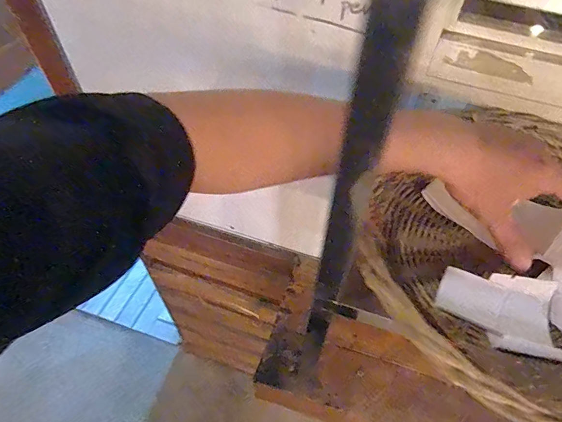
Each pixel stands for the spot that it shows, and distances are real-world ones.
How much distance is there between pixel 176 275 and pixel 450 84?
80.0 centimetres

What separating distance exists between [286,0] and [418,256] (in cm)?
29.0

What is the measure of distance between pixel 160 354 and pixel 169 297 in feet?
2.161

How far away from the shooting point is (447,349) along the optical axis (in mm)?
251

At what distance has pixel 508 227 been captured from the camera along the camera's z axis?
308 millimetres

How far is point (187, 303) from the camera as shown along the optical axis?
1.114 metres

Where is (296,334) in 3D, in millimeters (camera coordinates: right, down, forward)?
(28, 210, 642)

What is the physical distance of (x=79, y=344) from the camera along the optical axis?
1.607 m

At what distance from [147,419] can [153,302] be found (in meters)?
0.445

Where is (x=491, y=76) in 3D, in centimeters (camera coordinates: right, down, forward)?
(23.2, -14.8, 38.4)

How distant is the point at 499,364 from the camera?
0.989ft

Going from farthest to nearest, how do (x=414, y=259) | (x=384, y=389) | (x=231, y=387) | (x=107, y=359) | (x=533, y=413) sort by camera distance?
(x=107, y=359) > (x=231, y=387) > (x=384, y=389) > (x=414, y=259) > (x=533, y=413)

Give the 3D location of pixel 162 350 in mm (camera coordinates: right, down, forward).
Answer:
(-484, 580, 1633)

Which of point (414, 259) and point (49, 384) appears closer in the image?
point (414, 259)

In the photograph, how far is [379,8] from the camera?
0.139 metres

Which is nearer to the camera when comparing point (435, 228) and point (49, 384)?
point (435, 228)

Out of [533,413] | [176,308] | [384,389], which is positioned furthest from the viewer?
[176,308]

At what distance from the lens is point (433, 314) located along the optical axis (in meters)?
0.327

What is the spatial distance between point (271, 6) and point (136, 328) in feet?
5.169

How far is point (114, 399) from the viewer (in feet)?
5.061

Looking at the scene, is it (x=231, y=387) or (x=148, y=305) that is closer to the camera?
(x=231, y=387)

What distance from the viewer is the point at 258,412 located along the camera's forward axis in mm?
1394

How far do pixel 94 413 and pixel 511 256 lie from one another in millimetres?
1661
